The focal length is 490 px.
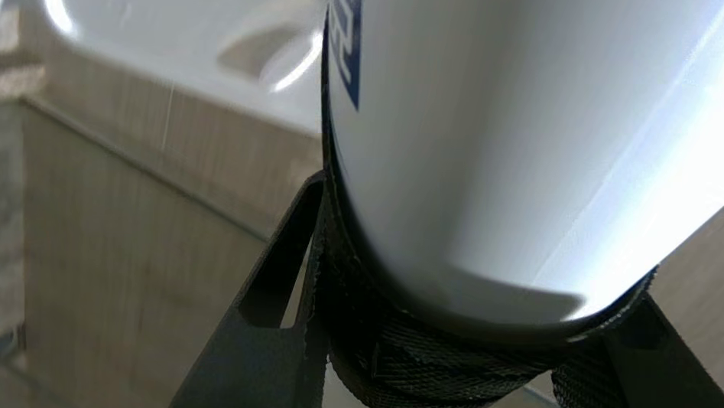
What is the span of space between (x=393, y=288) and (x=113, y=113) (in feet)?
2.535

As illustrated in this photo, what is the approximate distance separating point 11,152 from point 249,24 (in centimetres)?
70.6

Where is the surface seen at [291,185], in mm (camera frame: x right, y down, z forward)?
(-96, -25, 673)

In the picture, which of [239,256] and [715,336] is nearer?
[715,336]

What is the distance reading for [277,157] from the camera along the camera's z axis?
0.663 metres

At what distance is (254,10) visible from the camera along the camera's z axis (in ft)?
0.841

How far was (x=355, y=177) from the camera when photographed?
2.65 inches

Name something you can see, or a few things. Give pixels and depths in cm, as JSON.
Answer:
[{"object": "bottle", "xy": [511, 129], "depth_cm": 4.9}]

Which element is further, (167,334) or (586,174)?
(167,334)

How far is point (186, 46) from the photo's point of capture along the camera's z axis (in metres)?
0.277

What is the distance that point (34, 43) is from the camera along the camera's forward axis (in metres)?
0.748

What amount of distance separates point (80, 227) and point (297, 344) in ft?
2.916

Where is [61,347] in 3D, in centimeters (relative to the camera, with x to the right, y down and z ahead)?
(-61.0, 29.1, 101.1)

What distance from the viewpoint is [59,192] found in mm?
815

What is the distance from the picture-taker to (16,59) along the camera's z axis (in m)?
0.740

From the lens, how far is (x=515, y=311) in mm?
67

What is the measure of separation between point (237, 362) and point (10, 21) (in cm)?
87.3

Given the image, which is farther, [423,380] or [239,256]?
[239,256]
